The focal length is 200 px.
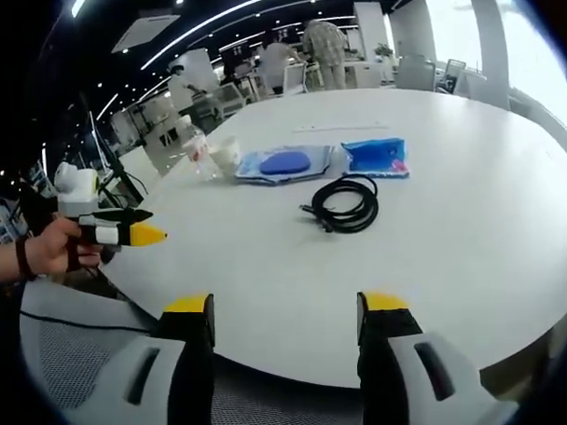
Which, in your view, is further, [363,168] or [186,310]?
[363,168]

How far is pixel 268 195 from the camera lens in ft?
1.187

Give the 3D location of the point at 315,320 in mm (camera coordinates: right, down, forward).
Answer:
(34, 115, 185)

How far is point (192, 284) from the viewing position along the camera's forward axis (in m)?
0.257

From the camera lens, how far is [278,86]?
7.172 feet

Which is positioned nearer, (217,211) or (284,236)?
(284,236)

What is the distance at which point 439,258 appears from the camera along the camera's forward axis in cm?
18.4

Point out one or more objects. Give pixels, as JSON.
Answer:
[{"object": "table", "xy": [467, 235]}]

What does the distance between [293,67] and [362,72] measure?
1.093 meters

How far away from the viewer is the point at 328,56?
1.842 metres

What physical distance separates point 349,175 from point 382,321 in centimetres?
29.4

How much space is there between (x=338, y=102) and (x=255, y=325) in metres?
0.805

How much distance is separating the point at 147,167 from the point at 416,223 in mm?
2215

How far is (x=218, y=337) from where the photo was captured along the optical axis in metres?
0.191

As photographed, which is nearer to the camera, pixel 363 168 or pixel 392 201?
pixel 392 201

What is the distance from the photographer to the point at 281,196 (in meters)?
0.350

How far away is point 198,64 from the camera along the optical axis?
3749mm

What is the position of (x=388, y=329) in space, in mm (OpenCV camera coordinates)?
(46, 51, 66)
